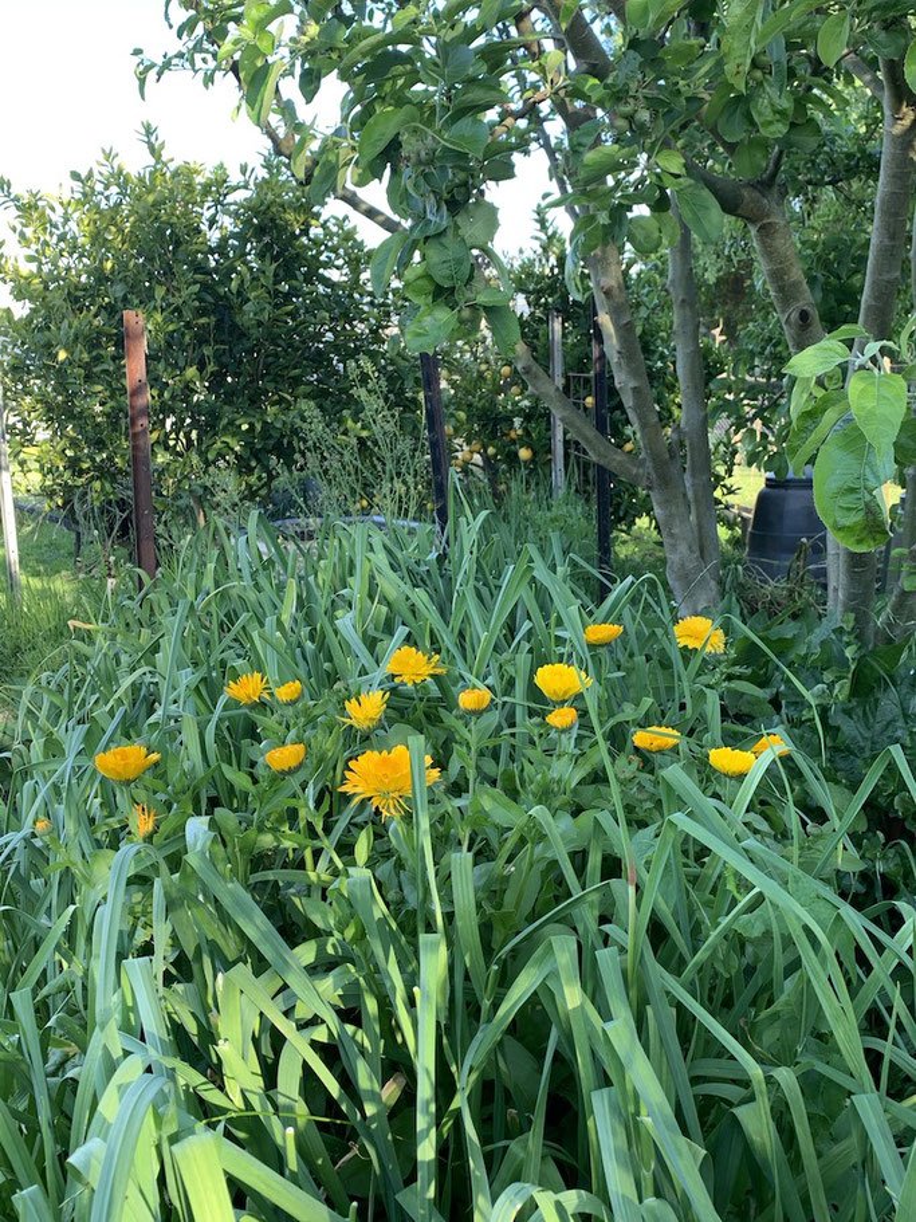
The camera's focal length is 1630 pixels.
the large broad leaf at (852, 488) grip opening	5.6 centimetres.
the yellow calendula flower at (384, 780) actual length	7.1 centimetres.
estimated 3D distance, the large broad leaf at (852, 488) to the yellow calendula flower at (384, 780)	39.6 centimetres.
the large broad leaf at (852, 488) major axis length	8.9 centimetres.
